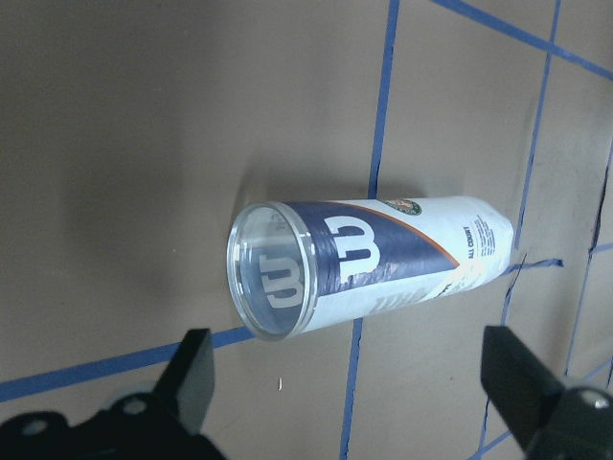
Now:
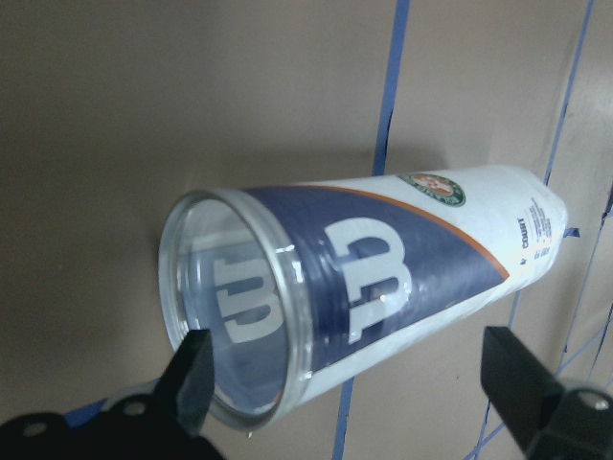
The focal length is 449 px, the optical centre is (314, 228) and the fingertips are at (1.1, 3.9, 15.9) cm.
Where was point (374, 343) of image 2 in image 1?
[358, 288]
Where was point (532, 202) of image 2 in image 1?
[476, 217]
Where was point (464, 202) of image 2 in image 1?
[419, 213]
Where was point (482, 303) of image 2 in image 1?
[441, 283]
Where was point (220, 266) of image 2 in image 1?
[263, 260]
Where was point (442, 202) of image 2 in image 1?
[403, 212]
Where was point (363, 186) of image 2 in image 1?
[352, 202]
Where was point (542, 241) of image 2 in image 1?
[487, 244]
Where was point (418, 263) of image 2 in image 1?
[384, 244]
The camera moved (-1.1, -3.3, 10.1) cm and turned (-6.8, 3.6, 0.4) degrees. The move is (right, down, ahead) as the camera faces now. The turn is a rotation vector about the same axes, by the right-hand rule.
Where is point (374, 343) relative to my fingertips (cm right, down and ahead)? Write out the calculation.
In image 1: (358, 288)
Lens distortion: small
Corrected for the turn = (358, 288) rotated by (6.8, -3.6, -0.4) degrees = (330, 234)
Disparity in y = 234 - 343 = -109 px
Pixels from centre = 234 - 228 = 6 px
Depth = (focal length · move down - pixels from centre · move ahead) / disparity = (449 · (-3.3) - 6 · 10.1) / (-109) = (-1481.7 - 60.6) / (-109) = -1542.3 / (-109) = 14.1 cm
Right of the camera = (x - centre x) · depth / focal length = (374 - 314) · 14.1 / 449 = 1.9 cm
Down from the camera = (y - centre y) · depth / focal length = (343 - 228) · 14.1 / 449 = 3.6 cm
Offset = (right, down, depth) - fingertips = (1.9, 3.6, 14.1) - (1.1, 3.9, 15.9) = (0.8, -0.3, -1.8) cm
Between the fingers? yes
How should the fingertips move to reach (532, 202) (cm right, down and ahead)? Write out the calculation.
In image 1: (476, 217)
Lens distortion: small
Corrected for the turn = (476, 217) rotated by (6.8, -3.6, -0.4) degrees = (446, 163)
Disparity in x = 446 - 532 = -86 px
Pixels from centre = 446 - 314 = 132 px
Depth = (focal length · move right - pixels from centre · move ahead) / disparity = (449 · (-1.1) - 132 · 10.1) / (-86) = (-493.9 - 1333.2) / (-86) = -1827.1 / (-86) = 21.2 cm
Right of the camera = (x - centre x) · depth / focal length = (532 - 314) · 21.2 / 449 = 10.3 cm
Down from the camera = (y - centre y) · depth / focal length = (202 - 228) · 21.2 / 449 = -1.2 cm
Offset = (right, down, depth) - fingertips = (10.3, -1.2, 21.2) - (1.1, 3.9, 15.9) = (9.2, -5.1, 5.3) cm
Between the fingers? no
